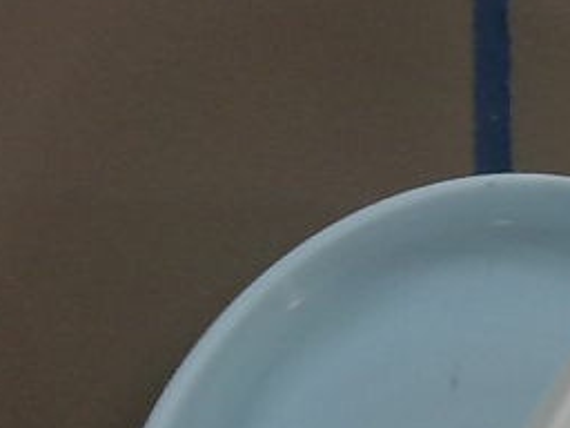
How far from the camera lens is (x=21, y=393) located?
216 mm

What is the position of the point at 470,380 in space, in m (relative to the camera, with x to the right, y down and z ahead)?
(0.042, 0.037, 0.232)

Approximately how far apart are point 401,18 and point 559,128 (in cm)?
4.6

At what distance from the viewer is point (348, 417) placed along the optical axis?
0.225 meters

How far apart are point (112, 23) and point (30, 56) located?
0.059 feet

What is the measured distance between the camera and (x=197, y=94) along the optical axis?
0.742 ft

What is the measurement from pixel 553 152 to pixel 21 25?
0.122m

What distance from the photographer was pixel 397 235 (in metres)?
0.218

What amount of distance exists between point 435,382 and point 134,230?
7.3 cm

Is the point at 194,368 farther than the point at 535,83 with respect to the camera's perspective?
No

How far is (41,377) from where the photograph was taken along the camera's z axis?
21.6 cm

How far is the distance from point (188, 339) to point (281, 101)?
0.055 m

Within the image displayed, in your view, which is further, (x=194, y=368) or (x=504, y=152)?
(x=504, y=152)

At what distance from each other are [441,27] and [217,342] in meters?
0.090

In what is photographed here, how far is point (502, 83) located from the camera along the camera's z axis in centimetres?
24.3

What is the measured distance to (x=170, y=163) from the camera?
22.4 cm

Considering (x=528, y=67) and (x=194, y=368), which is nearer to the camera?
(x=194, y=368)

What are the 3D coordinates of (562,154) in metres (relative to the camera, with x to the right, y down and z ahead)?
(0.066, -0.014, 0.246)

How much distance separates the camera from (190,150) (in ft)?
0.740

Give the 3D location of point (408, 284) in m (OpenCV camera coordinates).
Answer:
(0.027, 0.015, 0.225)

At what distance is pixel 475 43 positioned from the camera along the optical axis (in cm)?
24.2
